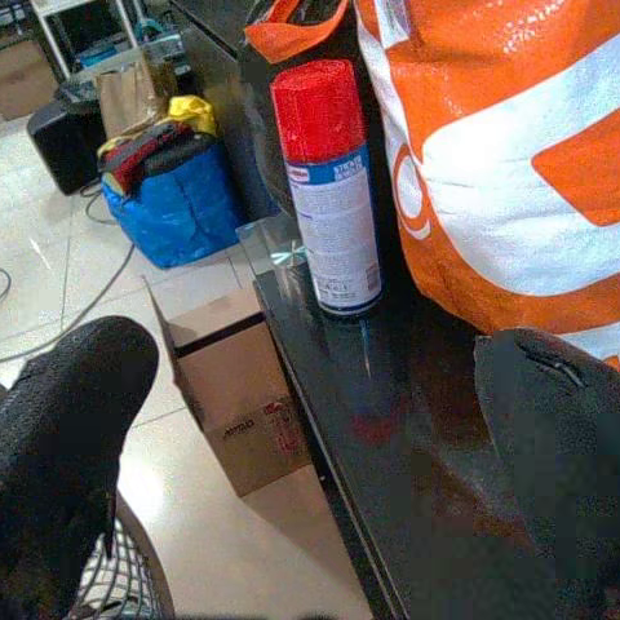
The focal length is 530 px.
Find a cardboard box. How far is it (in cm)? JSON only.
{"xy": [230, 380], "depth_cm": 86.8}
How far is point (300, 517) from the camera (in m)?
0.91
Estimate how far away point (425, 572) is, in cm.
29.3
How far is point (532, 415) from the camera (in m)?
0.08
